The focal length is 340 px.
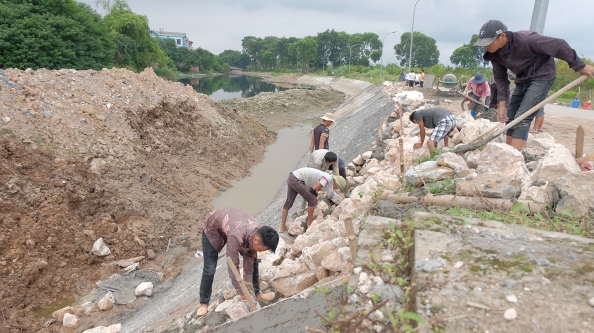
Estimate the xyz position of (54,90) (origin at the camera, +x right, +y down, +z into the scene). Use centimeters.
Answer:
(-626, -197, 871)

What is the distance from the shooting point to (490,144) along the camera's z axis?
3799 mm

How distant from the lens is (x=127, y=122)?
30.8ft

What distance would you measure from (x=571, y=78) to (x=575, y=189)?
18.6 m

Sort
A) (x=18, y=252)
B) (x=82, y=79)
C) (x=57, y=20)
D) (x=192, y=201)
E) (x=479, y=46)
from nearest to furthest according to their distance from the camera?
1. (x=479, y=46)
2. (x=18, y=252)
3. (x=192, y=201)
4. (x=82, y=79)
5. (x=57, y=20)

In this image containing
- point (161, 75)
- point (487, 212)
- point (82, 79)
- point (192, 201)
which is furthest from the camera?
point (161, 75)

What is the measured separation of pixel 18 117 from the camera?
7.22m

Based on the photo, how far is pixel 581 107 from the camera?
40.8ft

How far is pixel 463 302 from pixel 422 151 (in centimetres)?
375

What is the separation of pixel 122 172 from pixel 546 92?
782cm

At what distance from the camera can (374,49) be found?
78188 millimetres

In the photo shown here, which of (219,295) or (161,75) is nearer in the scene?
(219,295)

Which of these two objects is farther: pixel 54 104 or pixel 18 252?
pixel 54 104

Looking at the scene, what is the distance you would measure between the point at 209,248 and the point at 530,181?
310cm

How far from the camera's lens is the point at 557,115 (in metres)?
9.54

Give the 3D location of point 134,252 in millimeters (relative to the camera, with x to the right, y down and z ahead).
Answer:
(-2776, 1470, 5758)

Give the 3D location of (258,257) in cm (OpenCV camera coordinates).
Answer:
(-49, 118, 436)

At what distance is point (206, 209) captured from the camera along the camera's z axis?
7859 mm

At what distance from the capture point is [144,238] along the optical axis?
6062 mm

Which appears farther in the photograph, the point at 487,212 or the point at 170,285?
the point at 170,285

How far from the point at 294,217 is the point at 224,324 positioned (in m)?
2.95

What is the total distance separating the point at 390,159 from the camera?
5.85 metres

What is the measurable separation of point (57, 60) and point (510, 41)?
2651 centimetres
